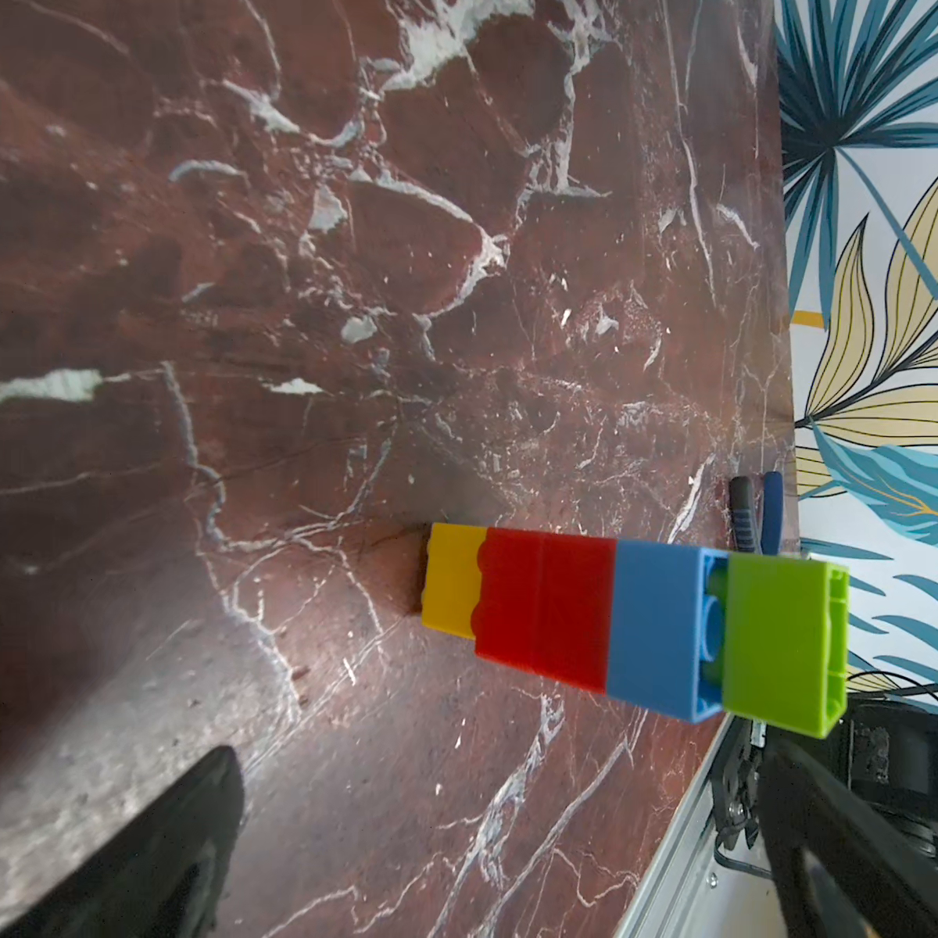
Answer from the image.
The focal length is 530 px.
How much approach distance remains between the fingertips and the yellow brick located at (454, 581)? 69 mm
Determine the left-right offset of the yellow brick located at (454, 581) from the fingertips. 15 mm left
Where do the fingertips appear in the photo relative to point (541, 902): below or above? above
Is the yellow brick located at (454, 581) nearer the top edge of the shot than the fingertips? yes
